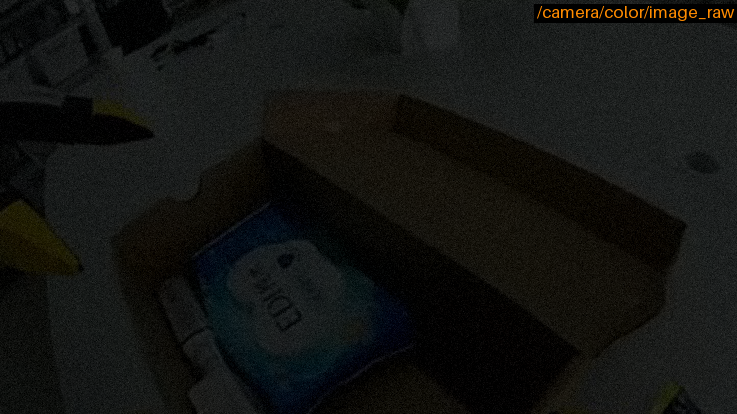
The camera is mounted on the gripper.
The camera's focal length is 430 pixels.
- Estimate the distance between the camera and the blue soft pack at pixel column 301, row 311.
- around 278 millimetres
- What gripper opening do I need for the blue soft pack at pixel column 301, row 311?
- around 104 millimetres
